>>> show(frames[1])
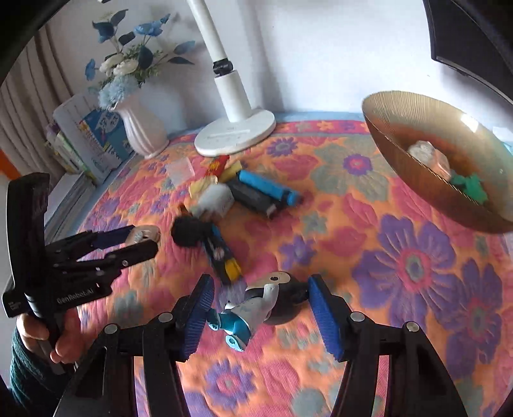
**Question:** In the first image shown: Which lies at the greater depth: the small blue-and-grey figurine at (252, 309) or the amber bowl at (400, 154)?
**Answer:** the amber bowl

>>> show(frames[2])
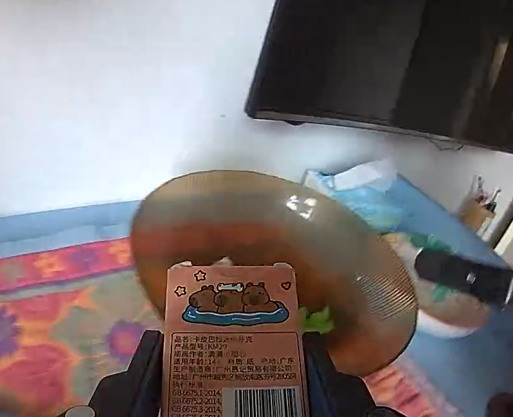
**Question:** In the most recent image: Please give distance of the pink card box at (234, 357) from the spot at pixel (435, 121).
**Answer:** roughly 0.578 m

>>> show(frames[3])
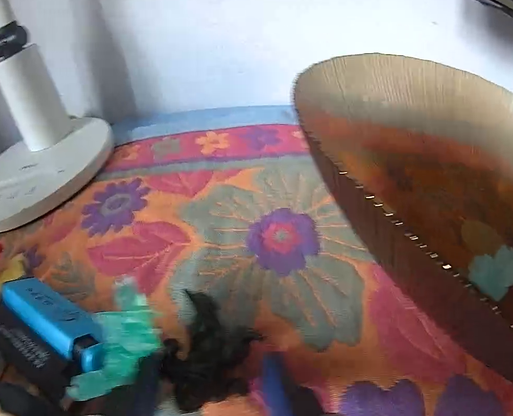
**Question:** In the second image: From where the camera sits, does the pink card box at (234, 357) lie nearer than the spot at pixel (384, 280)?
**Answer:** yep

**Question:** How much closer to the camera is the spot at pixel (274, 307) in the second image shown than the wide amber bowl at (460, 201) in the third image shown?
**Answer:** 0.086 m

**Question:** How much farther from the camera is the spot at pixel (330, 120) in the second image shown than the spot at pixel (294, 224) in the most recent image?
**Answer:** 0.259 m

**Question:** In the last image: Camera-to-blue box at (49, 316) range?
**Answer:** roughly 0.114 m

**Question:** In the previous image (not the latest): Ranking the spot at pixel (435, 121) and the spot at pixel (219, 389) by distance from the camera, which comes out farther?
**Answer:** the spot at pixel (435, 121)

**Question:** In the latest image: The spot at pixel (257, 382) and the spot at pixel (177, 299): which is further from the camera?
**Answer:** the spot at pixel (177, 299)

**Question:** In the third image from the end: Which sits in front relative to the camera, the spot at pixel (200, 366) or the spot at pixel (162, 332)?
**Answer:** the spot at pixel (162, 332)

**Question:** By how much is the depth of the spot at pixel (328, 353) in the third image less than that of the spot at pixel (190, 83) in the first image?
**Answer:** 0.241 m

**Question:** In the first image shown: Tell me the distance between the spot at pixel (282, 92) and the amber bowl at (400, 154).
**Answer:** roughly 0.323 m

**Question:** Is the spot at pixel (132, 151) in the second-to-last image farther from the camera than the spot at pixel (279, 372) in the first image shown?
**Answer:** yep

